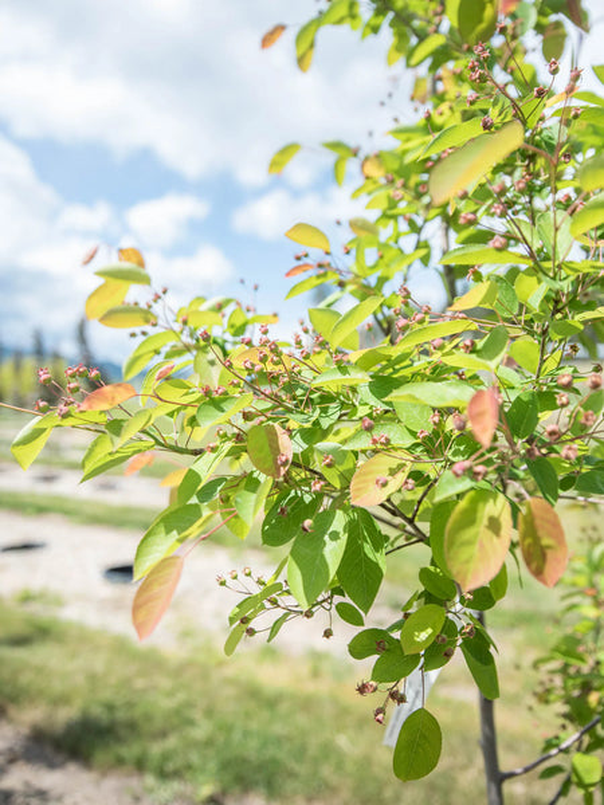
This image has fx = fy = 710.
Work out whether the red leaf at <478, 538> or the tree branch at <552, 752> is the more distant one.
tree branch

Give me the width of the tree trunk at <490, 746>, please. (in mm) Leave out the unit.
14

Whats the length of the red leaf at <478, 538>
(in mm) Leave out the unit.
49

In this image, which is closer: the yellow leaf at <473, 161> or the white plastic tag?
yellow leaf

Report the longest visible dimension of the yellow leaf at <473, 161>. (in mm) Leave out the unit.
51

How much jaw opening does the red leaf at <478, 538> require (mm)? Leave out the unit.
31

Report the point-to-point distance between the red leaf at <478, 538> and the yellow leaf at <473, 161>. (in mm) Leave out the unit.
174

